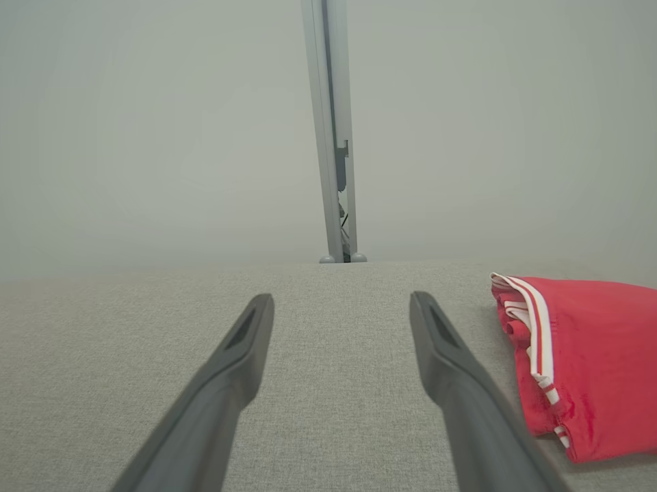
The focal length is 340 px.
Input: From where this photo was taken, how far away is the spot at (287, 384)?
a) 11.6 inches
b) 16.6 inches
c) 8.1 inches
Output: a) 11.6 inches
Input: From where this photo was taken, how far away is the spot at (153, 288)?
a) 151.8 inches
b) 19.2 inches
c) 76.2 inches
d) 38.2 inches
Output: b) 19.2 inches
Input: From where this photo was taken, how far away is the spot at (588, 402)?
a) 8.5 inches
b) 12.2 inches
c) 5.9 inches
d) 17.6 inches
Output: a) 8.5 inches
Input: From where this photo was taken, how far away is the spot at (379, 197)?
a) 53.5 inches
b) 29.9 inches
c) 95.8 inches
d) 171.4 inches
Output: b) 29.9 inches
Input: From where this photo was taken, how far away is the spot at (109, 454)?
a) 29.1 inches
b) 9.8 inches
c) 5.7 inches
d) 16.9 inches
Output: b) 9.8 inches
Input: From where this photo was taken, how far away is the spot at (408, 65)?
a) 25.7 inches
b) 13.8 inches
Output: a) 25.7 inches
